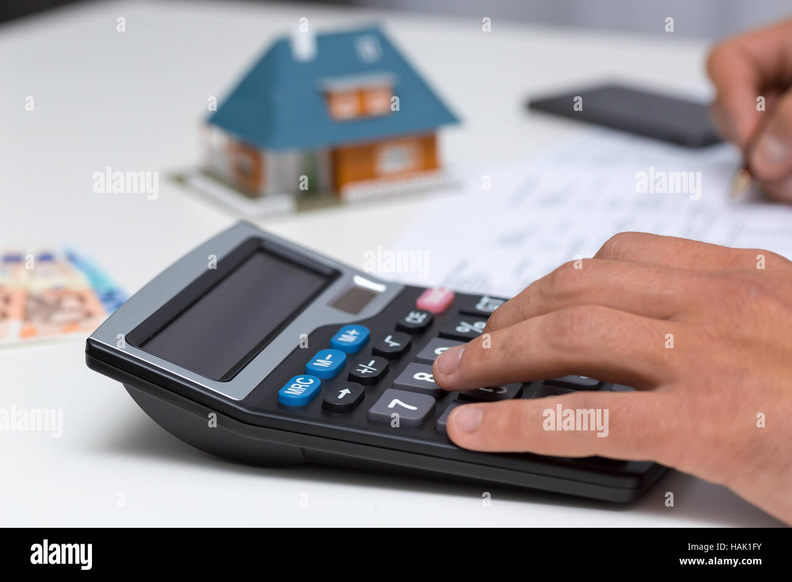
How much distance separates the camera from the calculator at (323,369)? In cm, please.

Its depth is about 46.3 centimeters.

